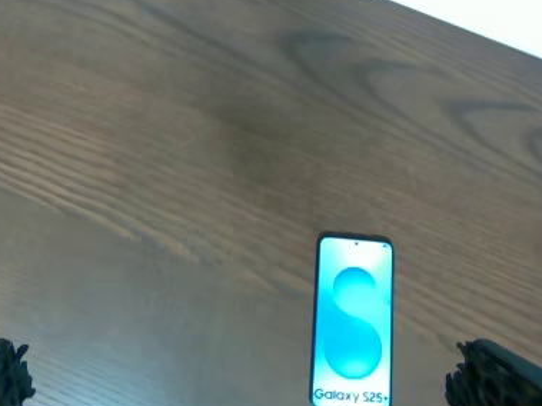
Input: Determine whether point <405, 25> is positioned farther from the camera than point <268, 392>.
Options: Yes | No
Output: Yes
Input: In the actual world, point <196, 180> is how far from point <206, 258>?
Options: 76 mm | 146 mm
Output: 76 mm
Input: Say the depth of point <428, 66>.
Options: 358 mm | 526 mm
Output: 526 mm
